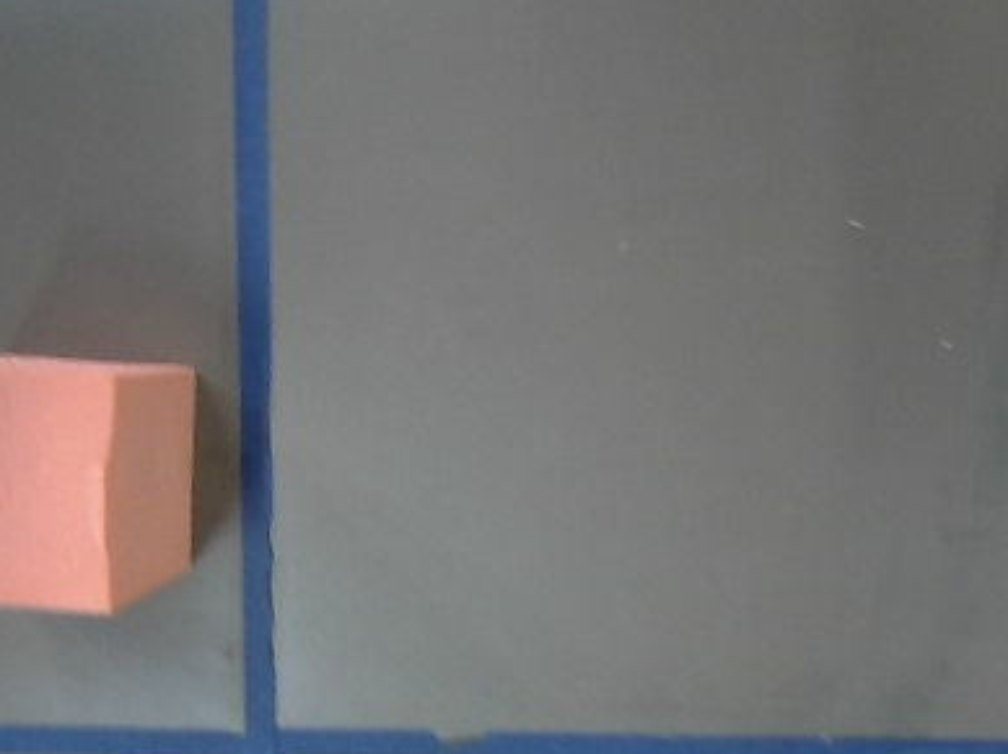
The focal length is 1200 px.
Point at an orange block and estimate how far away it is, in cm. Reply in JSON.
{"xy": [40, 470], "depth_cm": 30.2}
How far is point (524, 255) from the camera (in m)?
0.350
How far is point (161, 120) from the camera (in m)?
0.348
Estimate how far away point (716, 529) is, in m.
0.360
